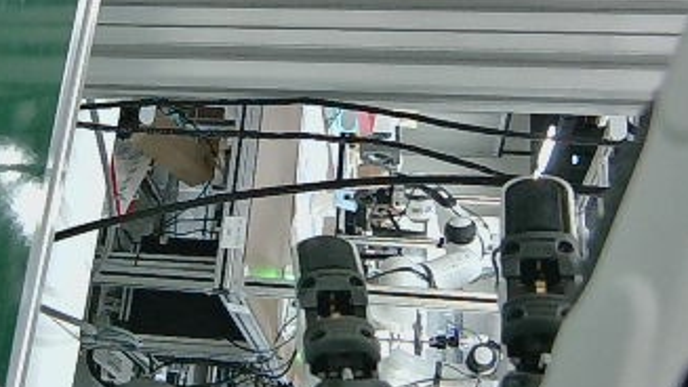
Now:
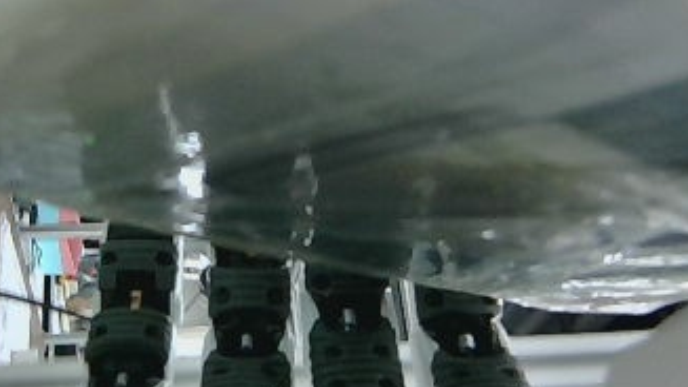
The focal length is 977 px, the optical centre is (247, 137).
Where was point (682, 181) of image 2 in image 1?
out of view
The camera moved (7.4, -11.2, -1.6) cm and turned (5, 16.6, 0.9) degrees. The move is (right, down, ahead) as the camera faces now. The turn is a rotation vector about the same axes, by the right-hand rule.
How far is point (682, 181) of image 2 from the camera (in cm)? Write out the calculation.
Same point in image 1: out of view, so can't triangulate
Depth ≈ 10.8 cm
